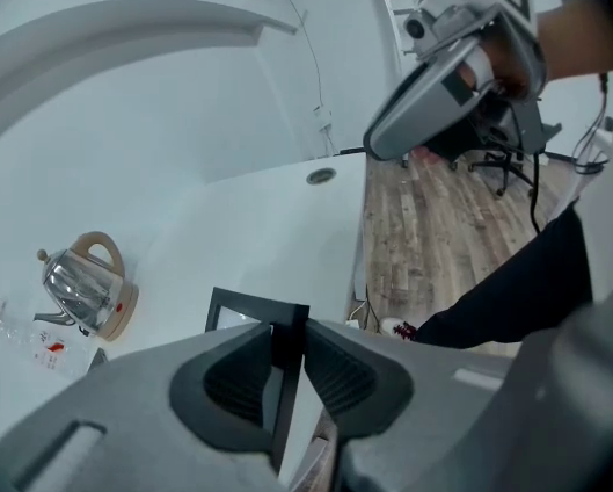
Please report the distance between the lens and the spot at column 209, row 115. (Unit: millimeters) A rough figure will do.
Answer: 579 mm
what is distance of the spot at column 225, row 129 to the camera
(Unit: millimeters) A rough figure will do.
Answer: 673 mm
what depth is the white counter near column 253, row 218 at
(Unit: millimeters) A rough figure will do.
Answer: 336 mm
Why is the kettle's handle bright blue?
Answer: It isn't blue; the handle is tan.
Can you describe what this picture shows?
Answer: A gripper's black-tipped jaws are at a dark-framed object by a white table with a metal kettle on it, while a person's arm, another gripper-like device and a wood-look floor appear on the right.
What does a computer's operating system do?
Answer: It manages the computer's hardware and lets other programs run on it.
